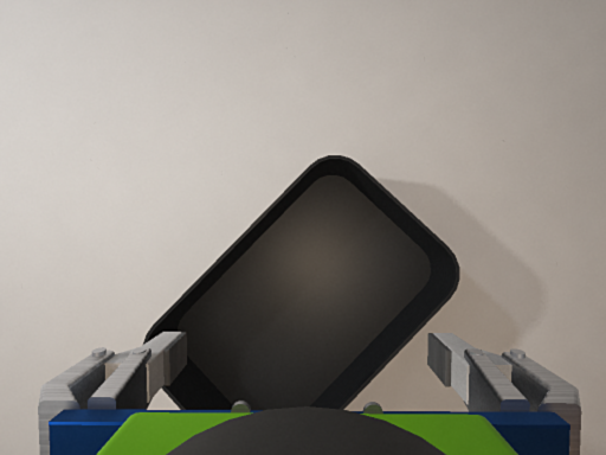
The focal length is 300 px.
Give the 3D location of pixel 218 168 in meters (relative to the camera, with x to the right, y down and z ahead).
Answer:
(-0.071, -0.049, 0.252)

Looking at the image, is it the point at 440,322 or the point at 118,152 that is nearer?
the point at 440,322

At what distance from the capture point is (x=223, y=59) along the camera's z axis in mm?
259

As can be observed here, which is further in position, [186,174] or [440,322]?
[186,174]

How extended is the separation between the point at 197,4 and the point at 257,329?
28.5cm

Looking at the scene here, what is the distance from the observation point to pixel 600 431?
22.0 centimetres

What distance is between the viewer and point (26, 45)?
10.66 inches

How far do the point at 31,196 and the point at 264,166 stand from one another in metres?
0.20

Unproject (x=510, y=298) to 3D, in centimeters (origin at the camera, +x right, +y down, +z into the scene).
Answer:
(16.0, 5.4, 23.1)

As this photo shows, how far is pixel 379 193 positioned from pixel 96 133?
0.804 feet

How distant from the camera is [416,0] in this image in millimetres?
254

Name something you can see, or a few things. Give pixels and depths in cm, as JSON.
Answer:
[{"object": "tray", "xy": [310, 296], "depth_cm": 23.6}]

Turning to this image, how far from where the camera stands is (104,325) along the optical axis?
0.808 feet

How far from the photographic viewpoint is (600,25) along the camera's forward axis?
0.800ft

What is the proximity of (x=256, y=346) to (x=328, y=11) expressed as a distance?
0.29m

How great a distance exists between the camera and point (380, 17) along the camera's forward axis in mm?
255

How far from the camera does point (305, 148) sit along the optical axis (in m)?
0.25
